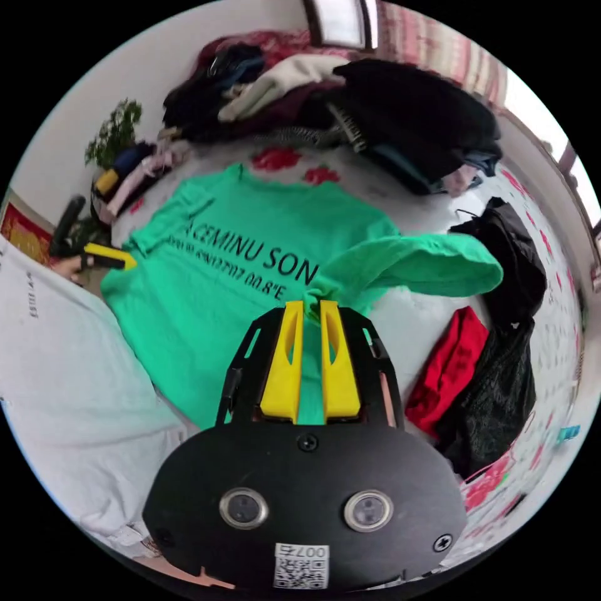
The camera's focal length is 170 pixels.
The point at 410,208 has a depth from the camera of 28.3 cm.
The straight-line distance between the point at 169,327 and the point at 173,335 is 1.9 cm.
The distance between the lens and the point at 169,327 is 25.0 cm.
